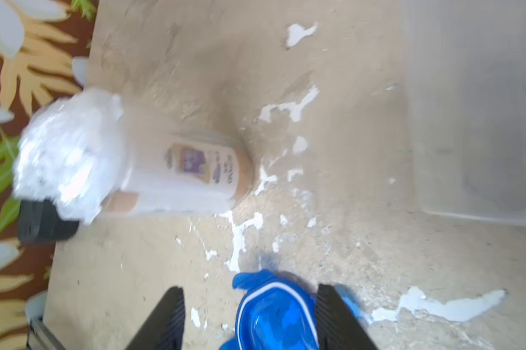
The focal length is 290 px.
Where's the blue lid near (276, 340) relative to the claw, left or right? To bring the tool in line with the blue lid near (276, 340), nudge it right.
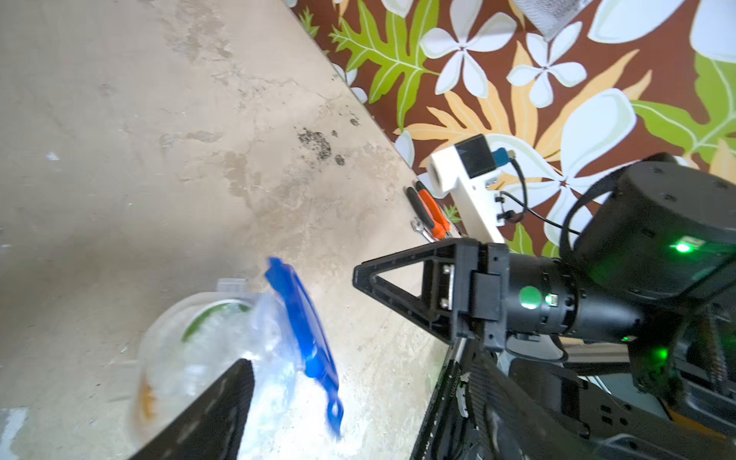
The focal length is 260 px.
Where's the green-rimmed tin near (210, 311) relative to the claw, left or right? To bring the tool in line with the green-rimmed tin near (210, 311), nudge it left.
